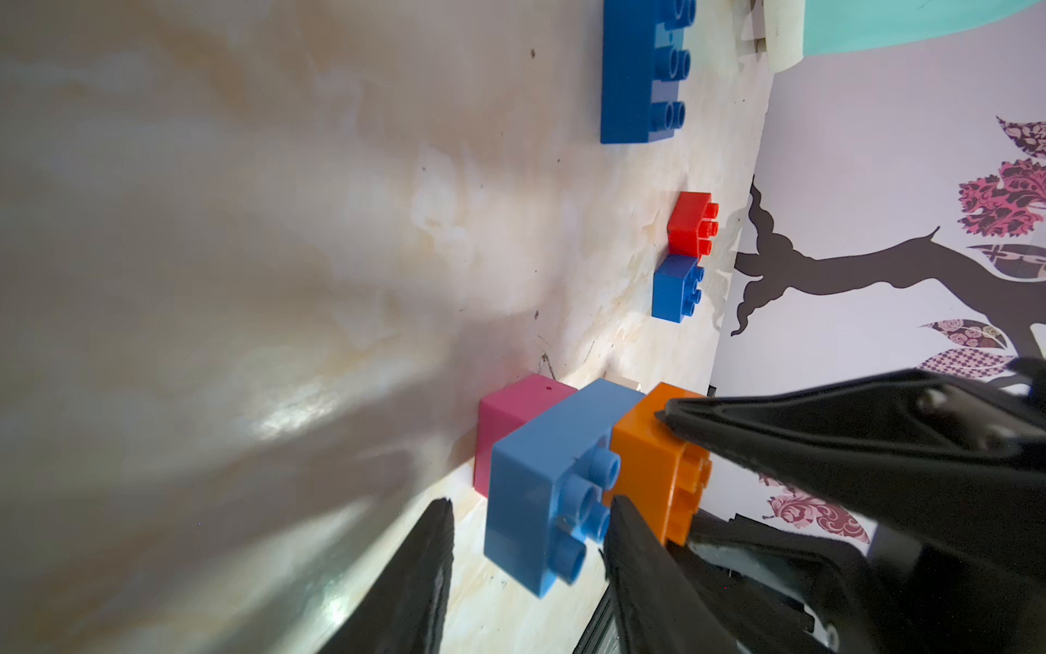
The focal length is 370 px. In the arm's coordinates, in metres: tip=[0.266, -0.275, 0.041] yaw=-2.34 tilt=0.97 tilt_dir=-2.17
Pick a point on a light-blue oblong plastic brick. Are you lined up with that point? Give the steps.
Light-blue oblong plastic brick: pixel (537, 482)
Spot straight below the gripper: (526, 521)
Gap right in the image: about -0.003 m
Gap up in the image: about 0.018 m
Image right, in the arm's axes = (cos(yaw), sin(yaw)) = (cos(-2.34), sin(-2.34)) = (-0.696, -0.718)
Image up, in the arm's axes = (-sin(yaw), cos(yaw)) = (0.718, -0.696)
Move = gap right * image right + gap up * image up = -0.003 * (-0.696, -0.718) + 0.018 * (0.718, -0.696) = (0.015, -0.010) m
New position = tip + move = (0.266, -0.275) + (0.015, -0.010) = (0.281, -0.285) m
Distance to move = sqrt(0.015^2 + (-0.010)^2) = 0.018 m
Lined up (within 0.02 m)? 0.018 < 0.02, so yes
